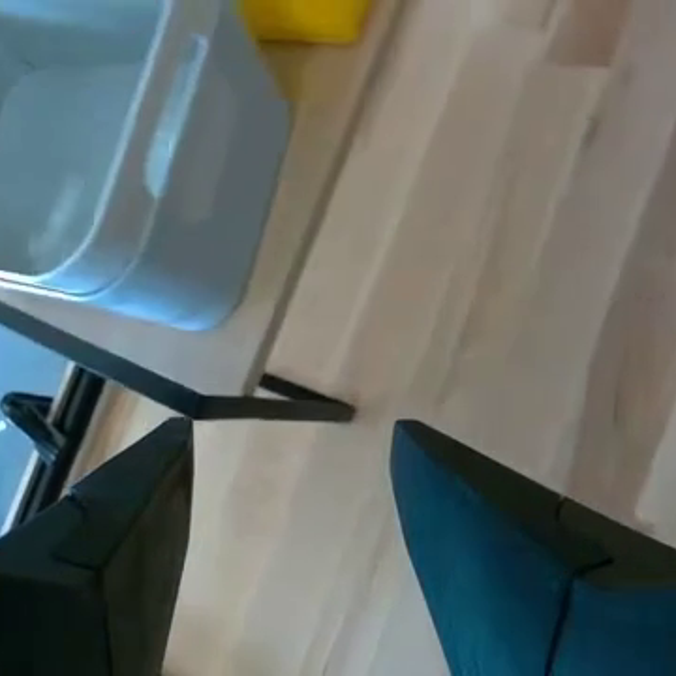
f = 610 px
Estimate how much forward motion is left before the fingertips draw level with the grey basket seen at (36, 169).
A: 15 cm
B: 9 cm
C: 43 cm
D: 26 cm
D
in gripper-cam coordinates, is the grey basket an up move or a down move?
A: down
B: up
B
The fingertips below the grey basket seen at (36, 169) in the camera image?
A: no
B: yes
B
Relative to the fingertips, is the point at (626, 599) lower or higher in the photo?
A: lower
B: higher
A
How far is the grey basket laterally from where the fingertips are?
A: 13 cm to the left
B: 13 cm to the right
A
